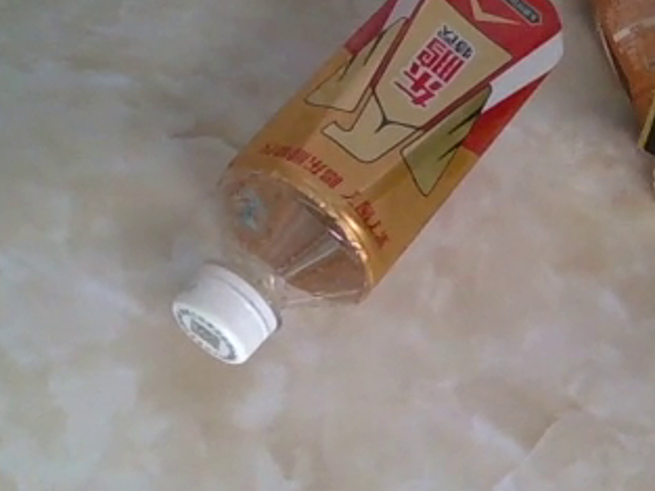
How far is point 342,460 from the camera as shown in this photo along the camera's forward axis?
293 millimetres

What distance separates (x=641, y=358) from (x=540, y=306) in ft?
0.17

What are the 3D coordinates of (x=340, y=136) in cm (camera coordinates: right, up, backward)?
(0.4, 3.5, -26.7)

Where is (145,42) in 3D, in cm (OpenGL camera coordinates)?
(-7.2, 8.1, -33.7)

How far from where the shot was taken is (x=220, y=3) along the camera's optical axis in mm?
353

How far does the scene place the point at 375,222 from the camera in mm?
262

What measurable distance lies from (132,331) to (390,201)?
0.332ft

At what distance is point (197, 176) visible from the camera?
320 millimetres

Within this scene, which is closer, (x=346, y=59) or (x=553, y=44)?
(x=346, y=59)

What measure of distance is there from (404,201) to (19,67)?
6.17 inches

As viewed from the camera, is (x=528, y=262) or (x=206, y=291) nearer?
(x=206, y=291)

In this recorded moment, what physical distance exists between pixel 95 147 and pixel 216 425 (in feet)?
0.37

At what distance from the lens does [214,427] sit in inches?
11.25

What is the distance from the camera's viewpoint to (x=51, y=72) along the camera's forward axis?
321 millimetres

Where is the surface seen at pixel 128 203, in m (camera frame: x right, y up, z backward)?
(-0.072, 0.015, -0.309)

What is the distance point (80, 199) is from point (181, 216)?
3.6 centimetres

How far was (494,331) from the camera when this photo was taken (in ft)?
1.08

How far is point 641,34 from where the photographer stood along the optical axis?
0.36 m

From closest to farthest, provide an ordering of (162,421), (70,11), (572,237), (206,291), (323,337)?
(206,291) < (162,421) < (323,337) < (70,11) < (572,237)

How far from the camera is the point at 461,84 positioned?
0.943 feet

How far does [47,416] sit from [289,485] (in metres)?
0.08

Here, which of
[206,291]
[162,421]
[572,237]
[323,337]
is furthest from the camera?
[572,237]

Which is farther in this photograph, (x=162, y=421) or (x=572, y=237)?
(x=572, y=237)
